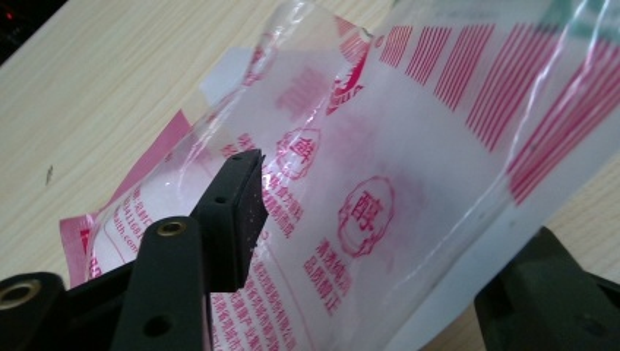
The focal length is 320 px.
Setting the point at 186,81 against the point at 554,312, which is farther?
the point at 186,81

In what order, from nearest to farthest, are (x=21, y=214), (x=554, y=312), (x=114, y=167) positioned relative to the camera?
(x=554, y=312), (x=114, y=167), (x=21, y=214)

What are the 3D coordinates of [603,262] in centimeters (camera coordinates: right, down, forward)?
(8.8, 2.6, 9.4)

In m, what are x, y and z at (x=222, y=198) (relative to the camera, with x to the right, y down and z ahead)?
(-0.020, 0.005, 0.071)

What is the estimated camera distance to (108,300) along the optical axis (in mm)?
62

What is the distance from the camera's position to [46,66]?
298mm

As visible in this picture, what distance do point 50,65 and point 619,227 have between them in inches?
16.12

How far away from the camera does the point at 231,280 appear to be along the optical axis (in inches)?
2.80

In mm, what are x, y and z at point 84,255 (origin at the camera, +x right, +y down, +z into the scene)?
(-117, 41, 162)

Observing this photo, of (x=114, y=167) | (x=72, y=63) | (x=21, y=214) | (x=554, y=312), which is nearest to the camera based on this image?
(x=554, y=312)

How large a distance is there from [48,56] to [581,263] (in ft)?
1.371

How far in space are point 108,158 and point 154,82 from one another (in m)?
0.060

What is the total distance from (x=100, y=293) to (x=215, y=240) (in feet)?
0.077

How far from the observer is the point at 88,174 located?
0.209 metres

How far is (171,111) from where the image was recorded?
199 millimetres

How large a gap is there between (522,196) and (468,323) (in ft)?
0.214

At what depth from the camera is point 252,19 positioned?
0.202m

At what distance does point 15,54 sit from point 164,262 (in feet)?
1.410

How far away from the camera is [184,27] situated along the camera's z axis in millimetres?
229

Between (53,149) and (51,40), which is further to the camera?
(51,40)

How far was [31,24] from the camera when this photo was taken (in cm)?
138.7

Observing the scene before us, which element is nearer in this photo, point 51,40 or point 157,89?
point 157,89

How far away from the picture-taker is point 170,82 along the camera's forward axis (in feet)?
0.693
